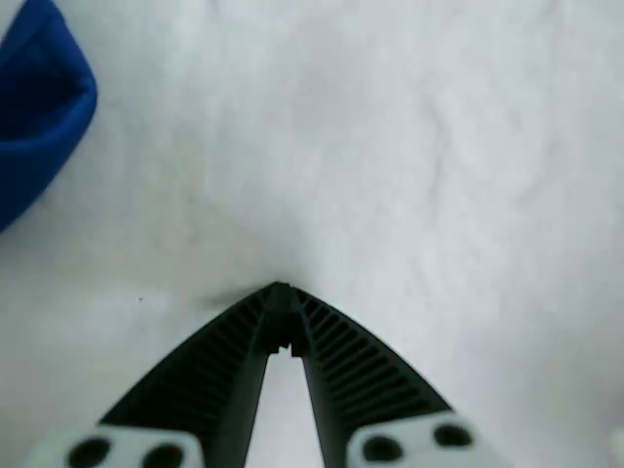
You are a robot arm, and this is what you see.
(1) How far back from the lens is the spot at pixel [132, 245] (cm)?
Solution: 11.9 centimetres.
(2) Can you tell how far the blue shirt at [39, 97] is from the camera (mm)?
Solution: 99 millimetres.
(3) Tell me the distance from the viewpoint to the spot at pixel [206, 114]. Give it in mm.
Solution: 108 millimetres.
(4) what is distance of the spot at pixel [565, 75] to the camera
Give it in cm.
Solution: 10.4 centimetres.
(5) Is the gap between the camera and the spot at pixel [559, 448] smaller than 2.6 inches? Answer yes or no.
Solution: No.
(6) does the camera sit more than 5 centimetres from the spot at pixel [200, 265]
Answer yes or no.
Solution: Yes.
